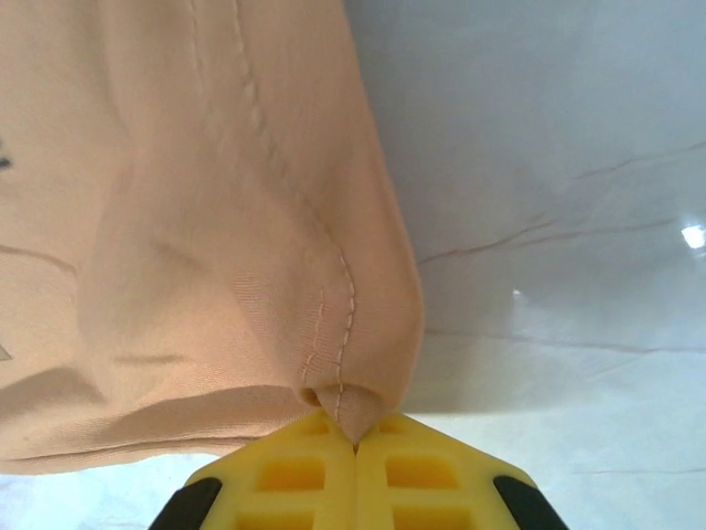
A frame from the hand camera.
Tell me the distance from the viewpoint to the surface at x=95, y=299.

Looks like 9.3 centimeters.

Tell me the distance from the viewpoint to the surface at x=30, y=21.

Looks like 6.9 centimeters.

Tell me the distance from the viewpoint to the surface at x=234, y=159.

Looks like 7.0 centimeters.

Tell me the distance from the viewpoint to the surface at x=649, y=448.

Looks like 8.6 centimeters.

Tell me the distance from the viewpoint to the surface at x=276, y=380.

Looks like 9.2 centimeters.

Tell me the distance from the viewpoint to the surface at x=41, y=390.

Looks like 11.4 centimeters.

